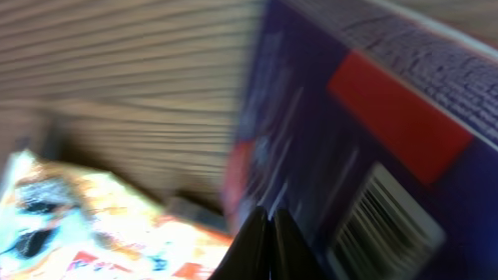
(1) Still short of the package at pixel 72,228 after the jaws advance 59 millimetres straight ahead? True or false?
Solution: true
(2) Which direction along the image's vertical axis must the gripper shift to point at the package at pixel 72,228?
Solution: down
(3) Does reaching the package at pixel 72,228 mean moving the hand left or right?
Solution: left
